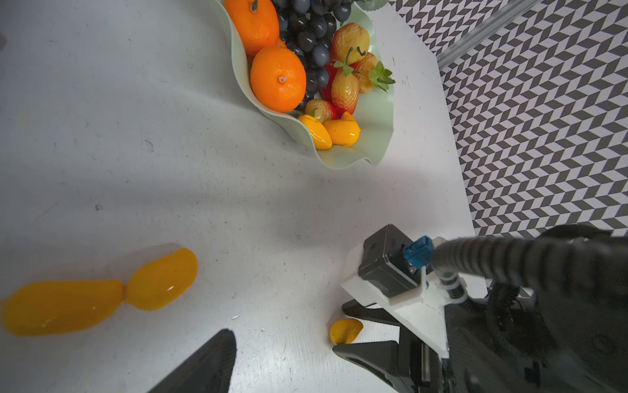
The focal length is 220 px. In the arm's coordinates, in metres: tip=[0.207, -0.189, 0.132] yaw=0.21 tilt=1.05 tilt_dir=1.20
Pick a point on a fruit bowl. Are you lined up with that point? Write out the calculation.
Fruit bowl: at (374, 112)
Going straight down, the gripper lands at: (231, 315)
Gap right in the image ~ 0.128 m
Gap up in the image ~ 0.222 m
Image right, in the arm's axes = (cos(yaw), sin(yaw)) = (cos(0.21), sin(0.21)) = (0.978, 0.208)
Image up, in the arm's axes = (-sin(yaw), cos(yaw)) = (-0.208, 0.978)
Move = gap right * image right + gap up * image up = 0.128 * (0.978, 0.208) + 0.222 * (-0.208, 0.978) = (0.079, 0.244) m
Target = tip + move = (0.207, -0.189) + (0.079, 0.244) = (0.286, 0.055) m
Length of the move = sqrt(0.079**2 + 0.244**2) = 0.256 m
Lined up (within 0.02 m)? 0.256 >= 0.02, so no
